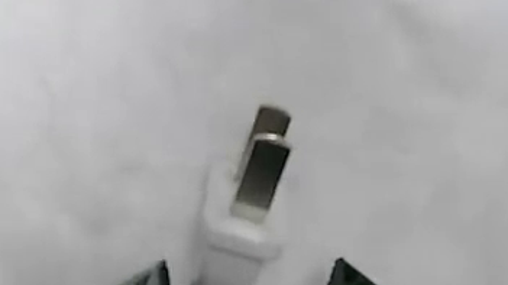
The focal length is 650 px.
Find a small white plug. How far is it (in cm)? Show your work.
Location: (242, 232)
Edge pixels: (200, 230), (281, 247)
Size in the image = sqrt((281 - 200)^2 + (247 - 230)^2) = 83 px
Real size: about 1.6 cm
Distance = focal length * real size / size in the image = 650 * 1.6 / 83 = 12.5 cm
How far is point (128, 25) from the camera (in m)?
0.12
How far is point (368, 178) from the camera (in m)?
0.14
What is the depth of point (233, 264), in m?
0.13
